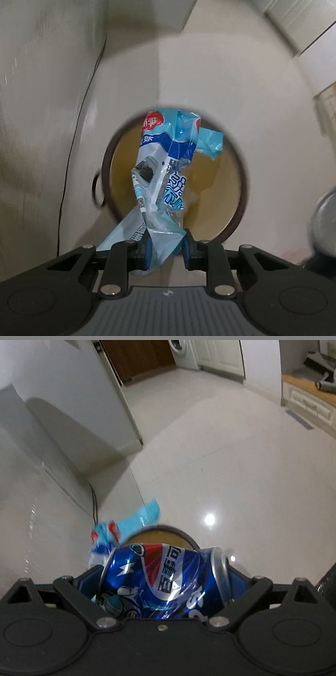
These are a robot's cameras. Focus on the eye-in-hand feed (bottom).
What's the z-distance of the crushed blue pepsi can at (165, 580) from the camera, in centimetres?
Approximately 10.5 centimetres
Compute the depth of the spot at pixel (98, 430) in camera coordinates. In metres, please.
Approximately 0.935 metres
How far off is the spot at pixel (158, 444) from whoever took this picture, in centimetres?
Approximately 110.1 centimetres
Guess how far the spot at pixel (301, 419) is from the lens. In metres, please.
Approximately 0.935 metres
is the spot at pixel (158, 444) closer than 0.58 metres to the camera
No
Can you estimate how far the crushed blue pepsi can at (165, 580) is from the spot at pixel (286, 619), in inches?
Approximately 2.8 inches
